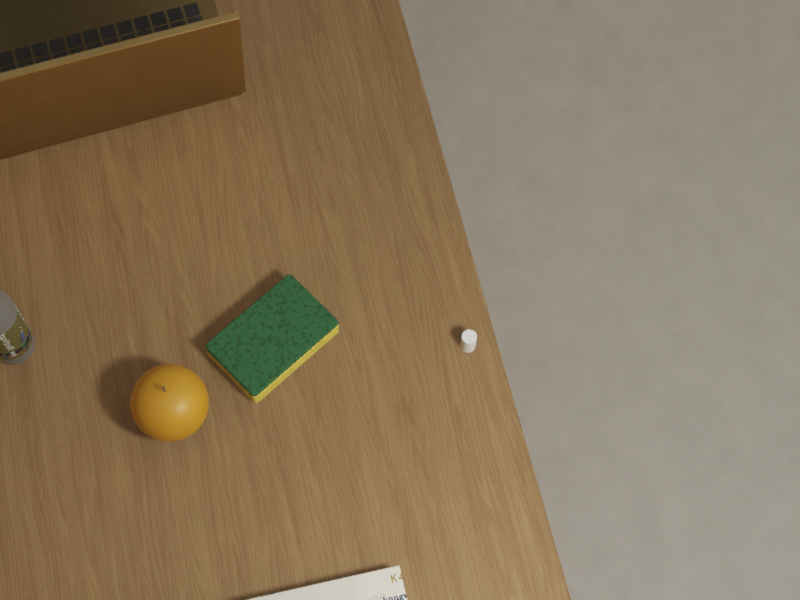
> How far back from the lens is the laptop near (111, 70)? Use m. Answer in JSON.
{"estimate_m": 1.33}
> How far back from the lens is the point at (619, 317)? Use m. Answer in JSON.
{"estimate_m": 2.16}
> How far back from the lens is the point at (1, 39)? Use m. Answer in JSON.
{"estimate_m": 1.51}
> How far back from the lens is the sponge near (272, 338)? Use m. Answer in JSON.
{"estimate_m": 1.36}
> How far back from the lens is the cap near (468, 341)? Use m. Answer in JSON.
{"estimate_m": 1.36}
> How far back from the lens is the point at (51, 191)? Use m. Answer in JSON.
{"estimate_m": 1.45}
